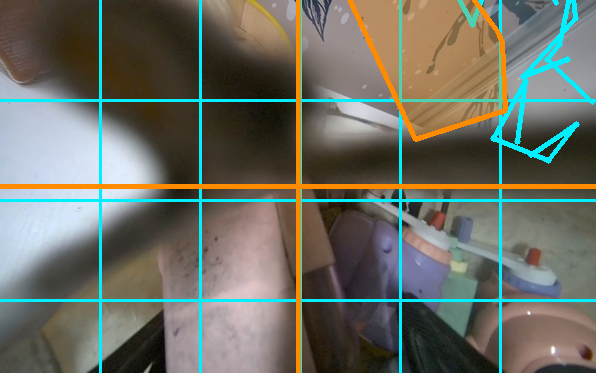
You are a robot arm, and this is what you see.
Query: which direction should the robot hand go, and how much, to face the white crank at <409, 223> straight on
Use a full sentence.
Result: Aligning the claw with the white crank at <409, 223> in the tool frame takes 7.4 centimetres to the right and 0.5 centimetres up.
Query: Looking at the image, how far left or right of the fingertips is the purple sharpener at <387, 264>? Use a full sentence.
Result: I need to move sideways to line up with the purple sharpener at <387, 264>, and the move is 5.2 centimetres to the right.
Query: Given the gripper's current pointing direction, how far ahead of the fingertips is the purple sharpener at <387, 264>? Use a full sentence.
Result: The forward offset of the purple sharpener at <387, 264> from the gripper's fingertips along the gripper's pointing direction is 2.7 centimetres.
